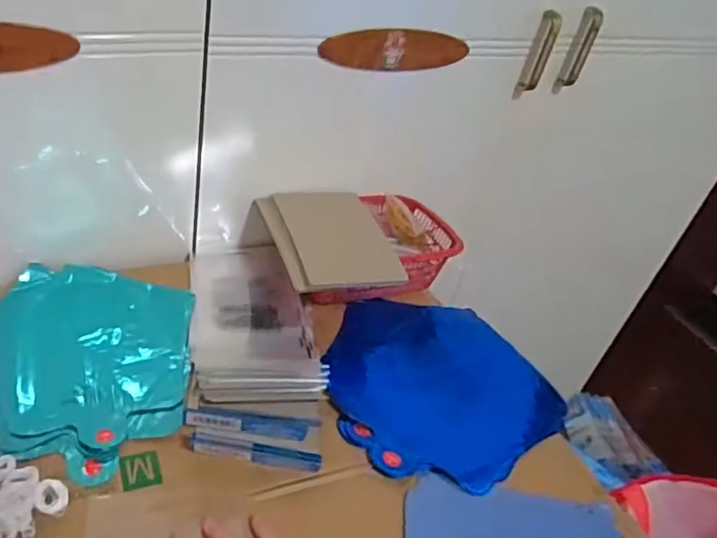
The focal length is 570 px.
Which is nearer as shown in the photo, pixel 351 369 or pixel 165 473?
pixel 165 473

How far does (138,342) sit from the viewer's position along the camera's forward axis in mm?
589

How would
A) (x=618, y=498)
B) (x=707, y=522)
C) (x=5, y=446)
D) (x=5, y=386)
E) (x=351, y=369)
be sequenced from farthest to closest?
(x=707, y=522)
(x=618, y=498)
(x=351, y=369)
(x=5, y=386)
(x=5, y=446)

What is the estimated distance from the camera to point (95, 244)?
27.85 inches

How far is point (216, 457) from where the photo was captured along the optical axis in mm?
501

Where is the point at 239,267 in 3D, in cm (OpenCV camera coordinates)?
(-16.2, -0.3, 74.9)

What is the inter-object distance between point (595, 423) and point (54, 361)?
90.1 centimetres

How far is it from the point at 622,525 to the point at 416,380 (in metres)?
0.210

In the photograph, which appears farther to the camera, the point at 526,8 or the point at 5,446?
the point at 526,8

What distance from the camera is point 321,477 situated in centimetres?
52.6

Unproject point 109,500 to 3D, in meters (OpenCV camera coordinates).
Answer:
(-0.205, 0.188, 0.454)

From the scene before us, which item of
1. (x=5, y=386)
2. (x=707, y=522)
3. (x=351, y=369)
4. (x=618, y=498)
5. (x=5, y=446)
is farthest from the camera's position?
(x=707, y=522)

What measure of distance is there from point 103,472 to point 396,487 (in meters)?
0.256

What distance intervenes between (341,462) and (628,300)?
3.316 ft

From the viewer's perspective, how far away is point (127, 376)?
55.3 cm

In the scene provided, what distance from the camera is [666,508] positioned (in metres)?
0.848

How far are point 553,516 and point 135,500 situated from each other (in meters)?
0.367

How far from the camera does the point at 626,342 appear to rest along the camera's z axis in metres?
1.988

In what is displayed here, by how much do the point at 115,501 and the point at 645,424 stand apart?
1.957m

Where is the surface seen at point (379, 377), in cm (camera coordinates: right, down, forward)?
(1.5, 11.3, 64.1)

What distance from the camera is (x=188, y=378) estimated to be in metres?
0.568

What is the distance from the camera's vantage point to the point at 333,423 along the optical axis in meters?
0.571
